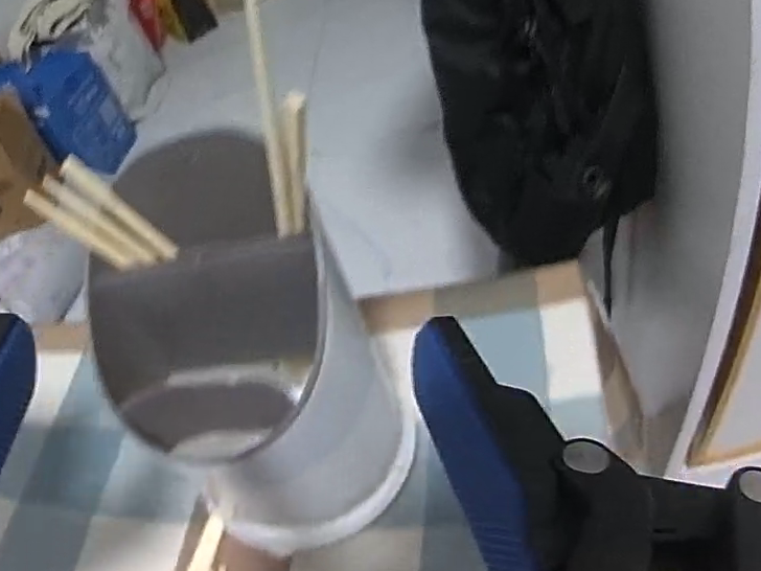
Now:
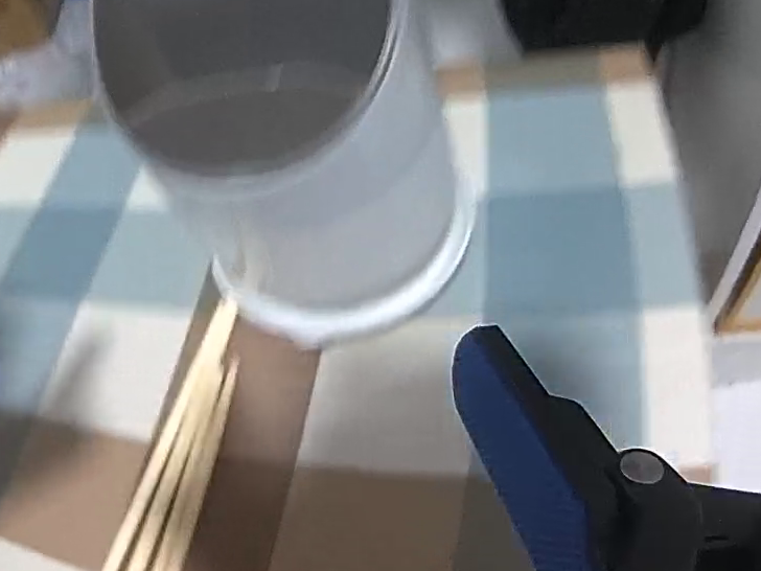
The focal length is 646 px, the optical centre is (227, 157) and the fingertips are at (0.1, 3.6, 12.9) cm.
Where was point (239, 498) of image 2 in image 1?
out of view
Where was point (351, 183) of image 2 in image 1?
[304, 446]
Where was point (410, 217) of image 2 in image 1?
[358, 456]
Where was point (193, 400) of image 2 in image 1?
out of view
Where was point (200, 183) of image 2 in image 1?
[177, 464]
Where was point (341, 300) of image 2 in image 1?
[305, 520]
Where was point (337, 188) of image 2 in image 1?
[292, 452]
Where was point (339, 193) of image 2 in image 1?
[294, 455]
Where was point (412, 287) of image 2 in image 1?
[366, 502]
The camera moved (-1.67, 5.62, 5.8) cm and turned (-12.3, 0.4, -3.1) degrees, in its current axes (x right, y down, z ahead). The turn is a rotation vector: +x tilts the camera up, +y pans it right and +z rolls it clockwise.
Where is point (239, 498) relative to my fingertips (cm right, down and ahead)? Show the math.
Same point in image 1: out of view, so can't triangulate
Estimated depth ≈ 21.6 cm
Right of the camera ≈ 0.4 cm
Down from the camera ≈ 12.6 cm
Offset = (right, down, depth) - fingertips = (0.4, 12.6, 21.6) - (0.1, 3.6, 12.9) = (0.3, 9.0, 8.7) cm
Between the fingers? no
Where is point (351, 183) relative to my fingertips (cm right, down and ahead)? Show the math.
Same point in image 1: (304, 446)
Lens distortion: too large to triangulate
Estimated depth ≈ 19.0 cm
Right of the camera = (x - centre x) * depth / focal length = (351 - 227) * 19.0 / 646 = 3.6 cm
Down from the camera = (y - centre y) * depth / focal length = (183 - 157) * 19.0 / 646 = 0.8 cm
Offset = (right, down, depth) - fingertips = (3.6, 0.8, 19.0) - (0.1, 3.6, 12.9) = (3.5, -2.8, 6.1) cm
Between the fingers? no
